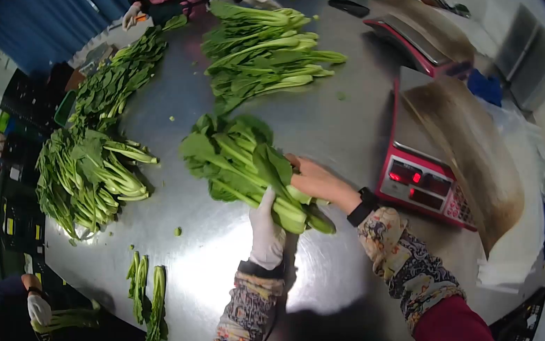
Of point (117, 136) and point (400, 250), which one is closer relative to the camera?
point (400, 250)

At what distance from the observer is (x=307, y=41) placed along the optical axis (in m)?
0.521

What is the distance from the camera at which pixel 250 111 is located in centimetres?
55.7

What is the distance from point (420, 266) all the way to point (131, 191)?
65.6cm

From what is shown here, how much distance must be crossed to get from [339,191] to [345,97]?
0.303m

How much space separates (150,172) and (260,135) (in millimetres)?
352

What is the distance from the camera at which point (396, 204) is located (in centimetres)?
39.3

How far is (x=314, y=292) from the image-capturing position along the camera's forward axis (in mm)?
370

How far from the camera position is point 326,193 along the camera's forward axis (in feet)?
1.077

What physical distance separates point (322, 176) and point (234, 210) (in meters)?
0.231

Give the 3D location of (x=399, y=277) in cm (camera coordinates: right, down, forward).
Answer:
(18.0, 14.7, 23.5)

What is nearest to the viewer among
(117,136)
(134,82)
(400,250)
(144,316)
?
(400,250)

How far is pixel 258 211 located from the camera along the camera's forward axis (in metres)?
0.360

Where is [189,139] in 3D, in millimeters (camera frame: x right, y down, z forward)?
(-172, -66, 422)

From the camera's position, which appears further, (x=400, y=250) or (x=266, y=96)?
(x=266, y=96)

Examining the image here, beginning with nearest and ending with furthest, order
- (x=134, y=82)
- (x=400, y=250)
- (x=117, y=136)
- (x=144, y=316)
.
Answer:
(x=400, y=250) < (x=144, y=316) < (x=117, y=136) < (x=134, y=82)

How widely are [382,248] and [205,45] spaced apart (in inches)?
24.41

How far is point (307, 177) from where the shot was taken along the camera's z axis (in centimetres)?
33.9

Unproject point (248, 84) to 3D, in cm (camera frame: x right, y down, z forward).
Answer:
(-6.1, -22.4, 52.5)

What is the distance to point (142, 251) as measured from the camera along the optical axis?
1.586 ft

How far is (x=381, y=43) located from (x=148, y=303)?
1.055 m

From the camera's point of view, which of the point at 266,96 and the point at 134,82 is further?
the point at 134,82

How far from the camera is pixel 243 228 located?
46.0 cm
